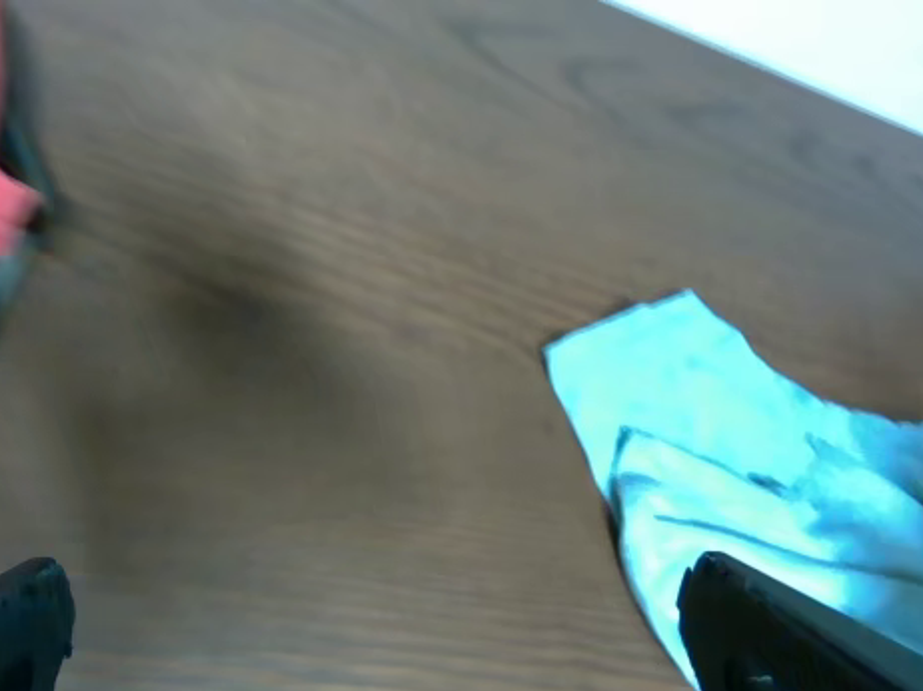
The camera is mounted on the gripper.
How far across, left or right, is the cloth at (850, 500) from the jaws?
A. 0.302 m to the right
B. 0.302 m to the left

A

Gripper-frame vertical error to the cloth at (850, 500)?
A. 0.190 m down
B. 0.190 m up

A

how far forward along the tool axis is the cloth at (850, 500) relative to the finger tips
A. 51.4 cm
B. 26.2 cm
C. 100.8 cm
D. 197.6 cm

B

